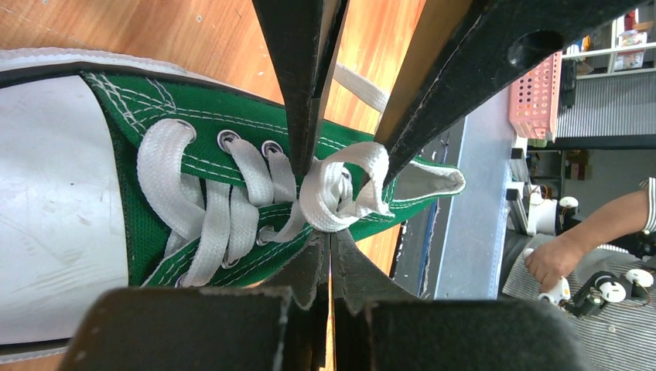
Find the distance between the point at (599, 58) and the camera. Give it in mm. Looks like 3968 mm.
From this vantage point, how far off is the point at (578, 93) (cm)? Roughly 407.8 cm.
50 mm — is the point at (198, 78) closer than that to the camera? No.
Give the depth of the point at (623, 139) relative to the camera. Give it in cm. 366.5 cm from the camera.
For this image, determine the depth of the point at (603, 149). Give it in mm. I'd estimate 3773 mm.
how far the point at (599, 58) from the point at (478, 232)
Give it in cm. About 477.7 cm, straight-line.
